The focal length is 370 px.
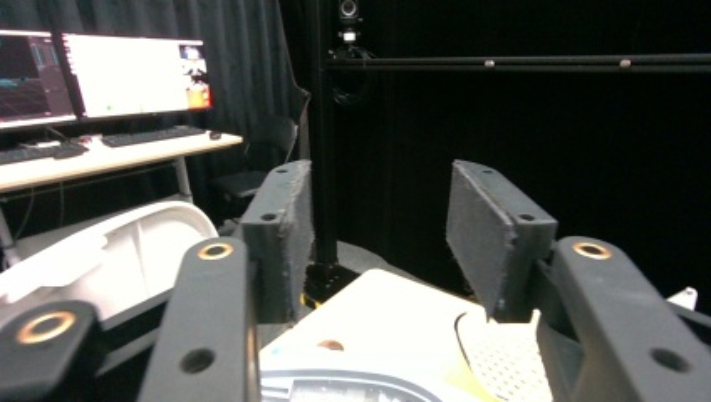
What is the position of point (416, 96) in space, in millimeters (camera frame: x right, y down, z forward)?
(221, -381, 1318)

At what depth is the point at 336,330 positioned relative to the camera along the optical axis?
60.9 centimetres

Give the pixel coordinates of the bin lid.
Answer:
[109,252]

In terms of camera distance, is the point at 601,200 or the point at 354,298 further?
the point at 601,200

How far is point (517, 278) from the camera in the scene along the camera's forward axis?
8.3 centimetres

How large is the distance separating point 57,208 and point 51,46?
76.2 cm

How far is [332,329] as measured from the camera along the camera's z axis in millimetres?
612

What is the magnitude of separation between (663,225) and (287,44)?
4.496 feet

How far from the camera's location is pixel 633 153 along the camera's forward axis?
91.7 centimetres

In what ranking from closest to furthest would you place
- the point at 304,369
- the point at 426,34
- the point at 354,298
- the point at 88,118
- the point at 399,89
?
the point at 304,369
the point at 354,298
the point at 426,34
the point at 399,89
the point at 88,118

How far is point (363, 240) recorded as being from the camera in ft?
5.689

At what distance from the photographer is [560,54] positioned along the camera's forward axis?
965mm

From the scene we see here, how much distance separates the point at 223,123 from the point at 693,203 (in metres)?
2.361

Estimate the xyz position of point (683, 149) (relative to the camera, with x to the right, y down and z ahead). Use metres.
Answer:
(0.774, -0.122, 0.853)

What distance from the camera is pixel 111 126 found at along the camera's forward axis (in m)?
1.857

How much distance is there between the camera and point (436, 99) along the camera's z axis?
4.155 ft

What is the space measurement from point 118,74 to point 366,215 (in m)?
1.369

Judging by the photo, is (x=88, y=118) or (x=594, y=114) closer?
(x=594, y=114)
